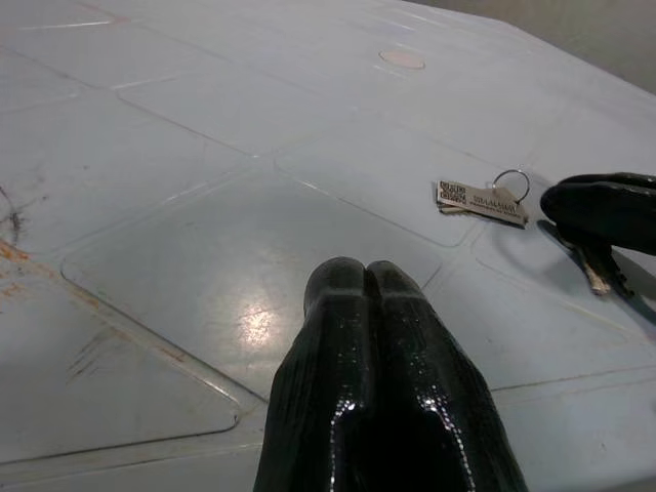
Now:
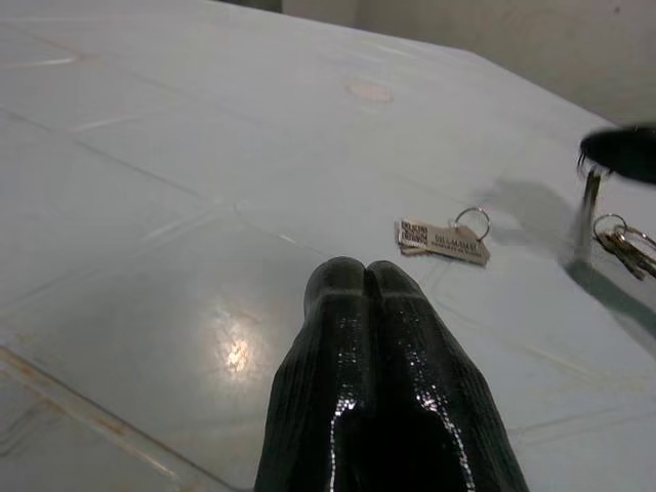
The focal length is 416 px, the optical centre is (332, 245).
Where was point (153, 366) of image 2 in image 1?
[207, 303]
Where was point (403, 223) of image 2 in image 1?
[441, 183]
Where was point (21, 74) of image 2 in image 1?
[63, 35]
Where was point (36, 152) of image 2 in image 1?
[83, 107]
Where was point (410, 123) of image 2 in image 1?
[444, 89]
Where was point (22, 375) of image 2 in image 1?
[88, 306]
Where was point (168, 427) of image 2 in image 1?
[225, 358]
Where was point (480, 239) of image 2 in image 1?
[518, 201]
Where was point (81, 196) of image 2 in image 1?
[129, 149]
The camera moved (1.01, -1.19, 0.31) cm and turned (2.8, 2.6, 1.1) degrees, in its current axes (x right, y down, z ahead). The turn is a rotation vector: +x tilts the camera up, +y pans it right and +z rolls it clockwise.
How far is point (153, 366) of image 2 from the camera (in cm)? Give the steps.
Same point in image 1: (207, 303)
Lens distortion: small
Corrected for the turn = (207, 303) rotated by (-2.8, -2.6, -1.1) degrees = (186, 328)
Disparity in y = 328 - 366 = -38 px
Pixels from centre = 328 - 245 = 83 px
Depth = (focal length * move down - pixels from centre * move ahead) / disparity = (416 * (-1.19) - 83 * 0.31) / (-38) = (-495.04 - 25.73) / (-38) = -520.77 / (-38) = 13.7 cm
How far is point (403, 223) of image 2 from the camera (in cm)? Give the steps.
Same point in image 1: (441, 183)
Lens distortion: small
Corrected for the turn = (441, 183) rotated by (-2.8, -2.6, -1.1) degrees = (419, 202)
Disparity in y = 202 - 223 = -21 px
Pixels from centre = 202 - 245 = -43 px
Depth = (focal length * move down - pixels from centre * move ahead) / disparity = (416 * (-1.19) - (-43) * 0.31) / (-21) = (-495.04 - (-13.33)) / (-21) = -481.71 / (-21) = 22.9 cm
